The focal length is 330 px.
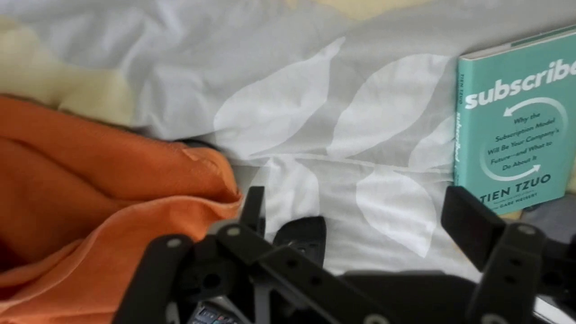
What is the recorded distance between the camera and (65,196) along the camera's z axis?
0.311 m

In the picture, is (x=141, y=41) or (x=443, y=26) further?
(x=443, y=26)

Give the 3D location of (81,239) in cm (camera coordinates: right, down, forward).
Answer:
(-18.8, 6.9, 29.8)

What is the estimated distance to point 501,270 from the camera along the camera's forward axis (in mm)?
88

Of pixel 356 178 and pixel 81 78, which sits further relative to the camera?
pixel 356 178

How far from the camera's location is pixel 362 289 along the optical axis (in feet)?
0.294

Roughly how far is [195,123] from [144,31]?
0.089 m

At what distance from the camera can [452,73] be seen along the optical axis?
357 millimetres

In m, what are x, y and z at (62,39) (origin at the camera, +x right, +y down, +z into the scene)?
(-0.184, -0.101, 0.267)

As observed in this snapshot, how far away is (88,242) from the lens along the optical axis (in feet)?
0.912

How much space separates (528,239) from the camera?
0.110m

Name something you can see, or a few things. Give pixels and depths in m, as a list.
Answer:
- mouse (303, 233): 0.403 m
- orange cloth (81, 180): 0.319 m

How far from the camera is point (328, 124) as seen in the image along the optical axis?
354 millimetres

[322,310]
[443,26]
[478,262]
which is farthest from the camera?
[443,26]

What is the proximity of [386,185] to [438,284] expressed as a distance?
0.332 m

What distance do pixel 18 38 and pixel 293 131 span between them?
0.244 meters

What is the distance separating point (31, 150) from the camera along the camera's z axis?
304 millimetres

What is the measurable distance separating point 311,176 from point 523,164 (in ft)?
0.887
